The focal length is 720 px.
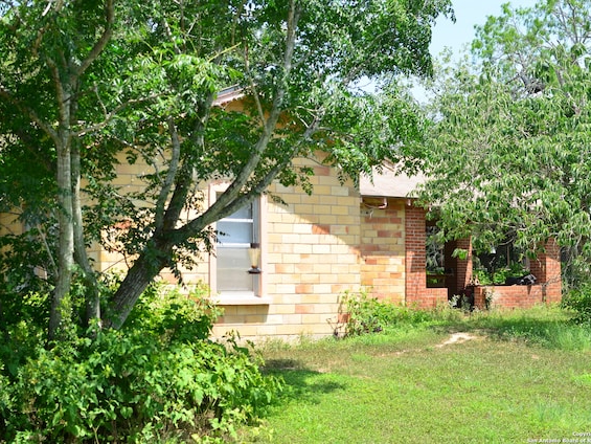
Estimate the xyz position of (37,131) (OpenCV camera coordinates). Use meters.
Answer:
(-2.58, -0.90, 7.10)

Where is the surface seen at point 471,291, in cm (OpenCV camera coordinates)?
(474, 188, 1946)

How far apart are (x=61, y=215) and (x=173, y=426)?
7.31 feet

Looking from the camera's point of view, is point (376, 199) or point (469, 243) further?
point (469, 243)

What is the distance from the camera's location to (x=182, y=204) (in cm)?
794

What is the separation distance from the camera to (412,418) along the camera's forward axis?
770 centimetres

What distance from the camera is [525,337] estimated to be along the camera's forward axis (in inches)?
517

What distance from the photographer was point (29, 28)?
5.80m

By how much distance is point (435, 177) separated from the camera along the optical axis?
15076mm

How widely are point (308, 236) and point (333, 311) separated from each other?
5.03ft

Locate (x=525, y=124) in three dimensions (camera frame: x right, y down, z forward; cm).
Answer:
(416, -177, 1305)

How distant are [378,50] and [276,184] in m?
4.98

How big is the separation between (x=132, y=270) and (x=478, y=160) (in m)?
8.24

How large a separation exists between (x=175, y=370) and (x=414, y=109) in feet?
13.7

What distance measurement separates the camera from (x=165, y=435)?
6.54 metres

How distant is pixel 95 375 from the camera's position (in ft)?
20.4

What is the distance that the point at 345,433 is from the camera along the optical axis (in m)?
7.18

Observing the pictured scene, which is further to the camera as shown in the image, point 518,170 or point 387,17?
point 518,170

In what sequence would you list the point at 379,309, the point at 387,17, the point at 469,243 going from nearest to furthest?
1. the point at 387,17
2. the point at 379,309
3. the point at 469,243

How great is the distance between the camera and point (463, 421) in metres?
7.59

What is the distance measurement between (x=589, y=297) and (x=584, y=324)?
0.71m

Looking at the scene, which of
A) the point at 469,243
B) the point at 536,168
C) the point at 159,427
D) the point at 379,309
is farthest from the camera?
the point at 469,243

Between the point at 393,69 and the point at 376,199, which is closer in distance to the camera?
the point at 393,69
